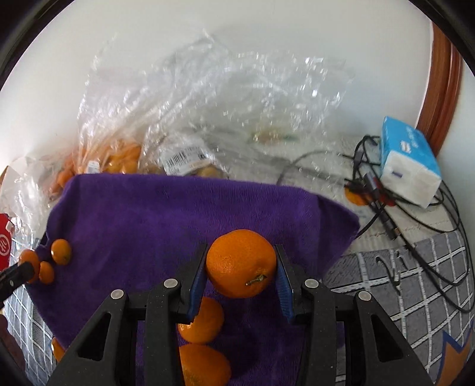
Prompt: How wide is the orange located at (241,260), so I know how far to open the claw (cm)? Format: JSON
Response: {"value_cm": 3.8}

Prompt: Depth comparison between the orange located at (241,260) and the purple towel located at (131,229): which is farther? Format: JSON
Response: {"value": "purple towel"}

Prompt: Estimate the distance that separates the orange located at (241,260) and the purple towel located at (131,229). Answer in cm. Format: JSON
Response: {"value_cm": 14.8}

